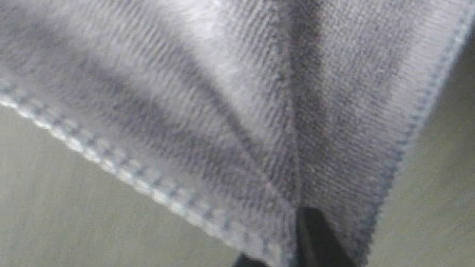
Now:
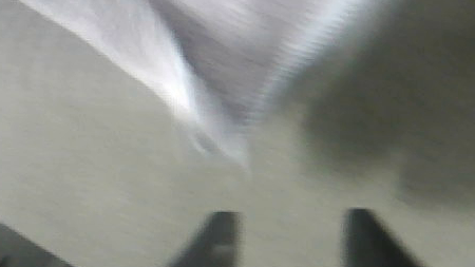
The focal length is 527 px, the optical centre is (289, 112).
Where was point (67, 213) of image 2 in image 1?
[81, 262]
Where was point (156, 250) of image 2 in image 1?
out of view
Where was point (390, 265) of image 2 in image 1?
on the gripper
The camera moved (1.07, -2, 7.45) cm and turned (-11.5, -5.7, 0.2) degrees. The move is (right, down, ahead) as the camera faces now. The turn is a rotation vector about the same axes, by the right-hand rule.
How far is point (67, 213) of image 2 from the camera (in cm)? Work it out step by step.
Same point in image 1: (81, 262)
Lens distortion: small
Corrected for the turn = (81, 262) rotated by (11.5, 5.7, -0.2) degrees = (146, 150)
Disparity in x = 146 - 67 = 79 px
Pixels from centre = 146 - 289 = -143 px
Depth = (focal length × move right - pixels from centre × move ahead) / disparity = (527 × 1.07 - (-143) × 7.45) / 79 = (563.89 - (-1065.35)) / 79 = 1629.24 / 79 = 20.6 cm
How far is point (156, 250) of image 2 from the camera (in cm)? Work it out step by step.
Same point in image 1: out of view, so can't triangulate
Depth ≈ 20.1 cm
